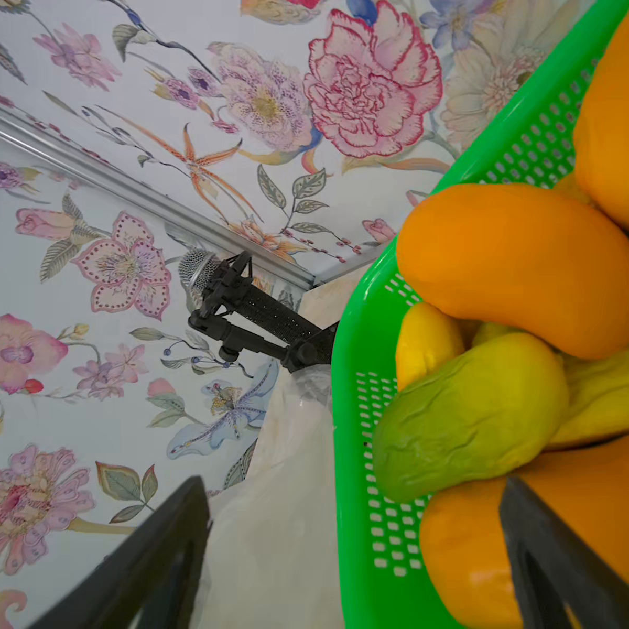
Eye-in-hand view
Tell me if the green basket at (537, 121) is on the left or right side of the fingertips as seen in the image.
Right
Is the large orange mango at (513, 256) at a distance of more than 8.5 centimeters from the gripper's fingertips, in a straight line?
Yes
On screen, must the green basket at (537, 121) move down or up to reach the large orange mango?
Down
